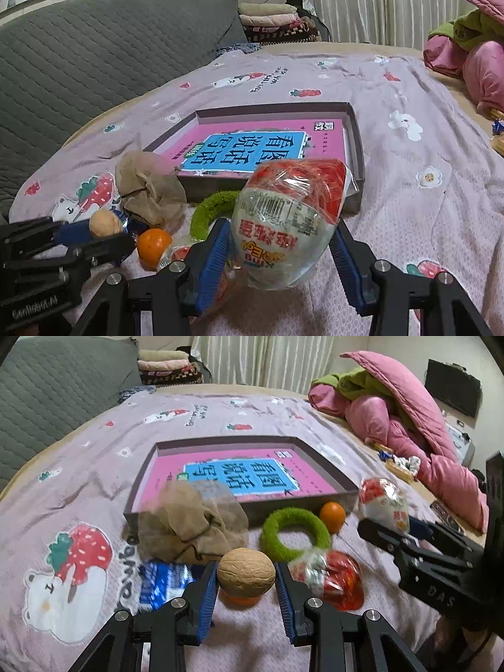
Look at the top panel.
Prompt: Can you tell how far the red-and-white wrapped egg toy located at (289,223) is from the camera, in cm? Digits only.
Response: 9.0

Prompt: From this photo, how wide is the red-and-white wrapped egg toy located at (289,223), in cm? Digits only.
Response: 4.7

